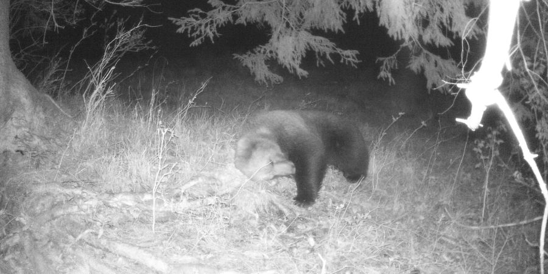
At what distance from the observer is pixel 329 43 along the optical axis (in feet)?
18.7

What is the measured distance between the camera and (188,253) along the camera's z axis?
3.14 meters

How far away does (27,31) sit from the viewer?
330 inches

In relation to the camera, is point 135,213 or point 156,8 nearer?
point 135,213

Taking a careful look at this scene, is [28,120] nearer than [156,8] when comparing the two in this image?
Yes

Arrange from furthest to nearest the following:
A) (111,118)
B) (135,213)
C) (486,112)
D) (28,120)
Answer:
(486,112)
(111,118)
(28,120)
(135,213)

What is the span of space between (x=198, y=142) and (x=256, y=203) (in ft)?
4.43

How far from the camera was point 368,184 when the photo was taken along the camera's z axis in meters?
5.40

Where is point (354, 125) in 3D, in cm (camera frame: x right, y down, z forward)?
(127, -18, 573)

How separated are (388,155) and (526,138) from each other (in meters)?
3.70

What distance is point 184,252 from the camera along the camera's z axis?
10.3 ft

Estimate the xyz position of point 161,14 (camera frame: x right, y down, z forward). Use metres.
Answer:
(-4.80, -5.24, 15.61)

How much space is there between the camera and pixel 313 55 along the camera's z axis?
16.1 meters

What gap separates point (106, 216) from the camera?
3.31m

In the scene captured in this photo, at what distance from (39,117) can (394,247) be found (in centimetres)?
435

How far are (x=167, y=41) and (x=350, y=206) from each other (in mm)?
13411

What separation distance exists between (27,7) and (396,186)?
7713 mm

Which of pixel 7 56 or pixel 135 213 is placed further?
pixel 7 56

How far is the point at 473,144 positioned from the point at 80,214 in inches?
401

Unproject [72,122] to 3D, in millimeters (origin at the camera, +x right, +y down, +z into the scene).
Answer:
(-2697, -199, 4883)

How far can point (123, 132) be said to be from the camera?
202 inches

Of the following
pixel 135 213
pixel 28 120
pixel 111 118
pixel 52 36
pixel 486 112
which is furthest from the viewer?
pixel 52 36

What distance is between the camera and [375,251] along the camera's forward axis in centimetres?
377
